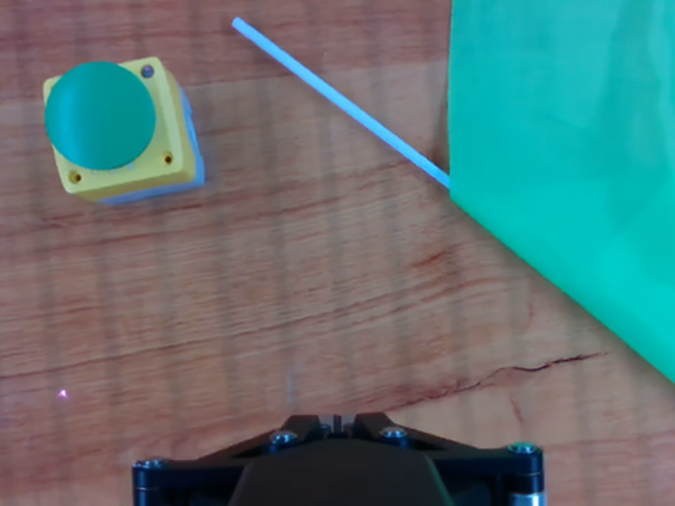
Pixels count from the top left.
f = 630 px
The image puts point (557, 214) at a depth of 17 inches.
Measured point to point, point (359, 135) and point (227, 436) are 9 inches apart.
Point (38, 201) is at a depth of 17 inches.
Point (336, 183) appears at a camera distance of 17 inches.
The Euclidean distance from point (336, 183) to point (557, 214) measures 6 inches.
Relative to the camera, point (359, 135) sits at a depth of 17 inches.
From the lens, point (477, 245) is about 17 inches away.
